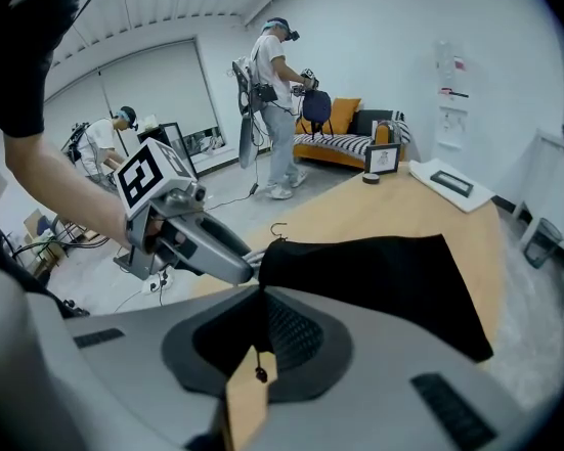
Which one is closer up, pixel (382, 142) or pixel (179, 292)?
pixel (179, 292)
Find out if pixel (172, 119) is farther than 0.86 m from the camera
yes
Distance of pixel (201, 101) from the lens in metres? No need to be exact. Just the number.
2.0
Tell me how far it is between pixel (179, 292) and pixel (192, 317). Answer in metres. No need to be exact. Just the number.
1.0
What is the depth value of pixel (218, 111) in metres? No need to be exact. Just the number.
2.2
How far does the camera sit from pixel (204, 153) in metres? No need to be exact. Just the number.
2.4
